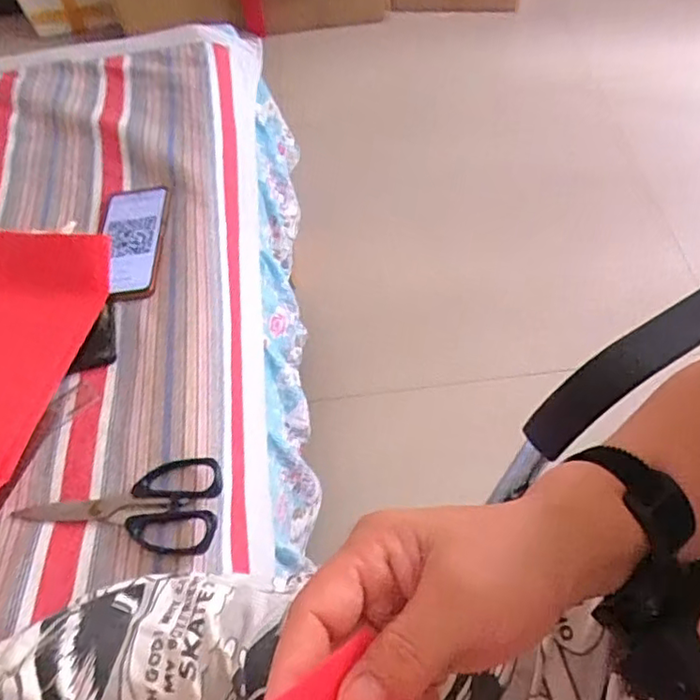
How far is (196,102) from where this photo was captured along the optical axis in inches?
34.69

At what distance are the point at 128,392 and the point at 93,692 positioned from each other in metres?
0.282

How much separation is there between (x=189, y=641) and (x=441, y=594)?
273 mm

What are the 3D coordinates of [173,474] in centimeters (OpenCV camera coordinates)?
(-15.9, 11.2, 54.3)

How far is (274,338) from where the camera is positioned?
85.6 cm

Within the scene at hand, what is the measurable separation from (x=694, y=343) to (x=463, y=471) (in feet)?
2.888

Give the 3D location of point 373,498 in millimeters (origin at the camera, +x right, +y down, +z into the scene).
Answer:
(50, 312, 1265)

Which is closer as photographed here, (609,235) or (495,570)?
(495,570)

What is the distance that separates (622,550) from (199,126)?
780 mm

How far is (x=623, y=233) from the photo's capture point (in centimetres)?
156.4

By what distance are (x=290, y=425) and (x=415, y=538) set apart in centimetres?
68.5

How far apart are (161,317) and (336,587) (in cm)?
50.3

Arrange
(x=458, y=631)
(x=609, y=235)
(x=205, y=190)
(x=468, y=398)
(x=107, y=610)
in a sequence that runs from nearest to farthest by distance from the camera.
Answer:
(x=458, y=631) < (x=107, y=610) < (x=205, y=190) < (x=468, y=398) < (x=609, y=235)

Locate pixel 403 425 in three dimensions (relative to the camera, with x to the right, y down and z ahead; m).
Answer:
(0.106, 0.151, 1.203)

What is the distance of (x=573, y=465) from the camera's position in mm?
267

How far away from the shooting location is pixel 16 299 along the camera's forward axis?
26.40 inches

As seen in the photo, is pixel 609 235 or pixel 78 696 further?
pixel 609 235

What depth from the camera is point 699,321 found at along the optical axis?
411mm

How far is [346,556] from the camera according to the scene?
0.713ft

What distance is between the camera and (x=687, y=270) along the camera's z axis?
61.70 inches

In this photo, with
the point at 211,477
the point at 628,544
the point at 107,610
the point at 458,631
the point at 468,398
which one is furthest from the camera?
the point at 468,398

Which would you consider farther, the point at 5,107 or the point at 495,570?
the point at 5,107

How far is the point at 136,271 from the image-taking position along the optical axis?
69.1 centimetres
